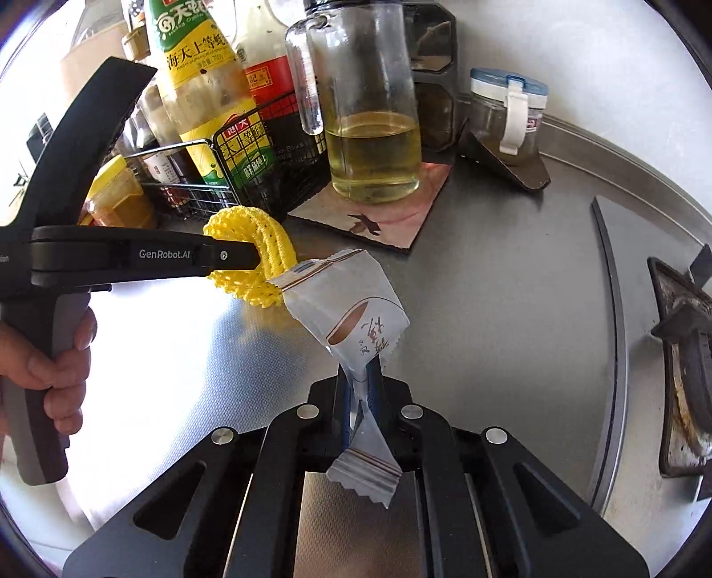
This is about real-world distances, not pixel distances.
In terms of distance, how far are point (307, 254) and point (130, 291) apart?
0.197 m

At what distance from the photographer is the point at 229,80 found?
0.135 meters

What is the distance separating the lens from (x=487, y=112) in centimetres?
19.8

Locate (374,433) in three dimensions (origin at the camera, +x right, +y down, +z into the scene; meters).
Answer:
(0.005, 0.039, 0.069)

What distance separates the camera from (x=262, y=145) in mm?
188

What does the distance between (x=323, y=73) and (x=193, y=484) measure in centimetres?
20.3

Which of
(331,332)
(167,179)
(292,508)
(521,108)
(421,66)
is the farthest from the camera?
(167,179)

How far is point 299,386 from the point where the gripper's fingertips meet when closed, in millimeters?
37

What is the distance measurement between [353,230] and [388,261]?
0.119ft

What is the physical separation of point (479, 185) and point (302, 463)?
261mm

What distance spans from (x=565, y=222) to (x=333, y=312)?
0.235 meters

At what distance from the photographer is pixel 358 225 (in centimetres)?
20.2

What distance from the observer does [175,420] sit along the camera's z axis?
0.133 metres

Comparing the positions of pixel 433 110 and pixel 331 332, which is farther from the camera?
pixel 433 110

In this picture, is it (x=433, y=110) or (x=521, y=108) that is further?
(x=433, y=110)

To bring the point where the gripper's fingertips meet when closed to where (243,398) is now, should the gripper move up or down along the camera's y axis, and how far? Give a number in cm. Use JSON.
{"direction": "down", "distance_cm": 2.4}

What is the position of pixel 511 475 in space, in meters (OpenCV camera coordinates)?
(0.037, 0.043, 0.046)

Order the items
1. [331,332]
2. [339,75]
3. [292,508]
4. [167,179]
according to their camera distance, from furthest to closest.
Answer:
[167,179], [339,75], [331,332], [292,508]

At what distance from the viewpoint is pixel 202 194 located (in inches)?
8.64

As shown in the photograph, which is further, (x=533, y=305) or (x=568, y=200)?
(x=568, y=200)

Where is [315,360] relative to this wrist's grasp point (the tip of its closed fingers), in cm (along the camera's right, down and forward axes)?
(-2.3, 0.2, 2.0)

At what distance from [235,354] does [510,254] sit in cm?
20.1

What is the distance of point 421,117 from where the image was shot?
0.243 meters

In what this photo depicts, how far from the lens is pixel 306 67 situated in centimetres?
11.1

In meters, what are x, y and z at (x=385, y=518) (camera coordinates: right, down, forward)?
(0.014, 0.105, 0.095)

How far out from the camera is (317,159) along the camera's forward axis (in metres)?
0.253

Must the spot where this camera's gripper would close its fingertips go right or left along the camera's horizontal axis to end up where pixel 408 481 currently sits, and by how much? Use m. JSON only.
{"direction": "right", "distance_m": 0.024}
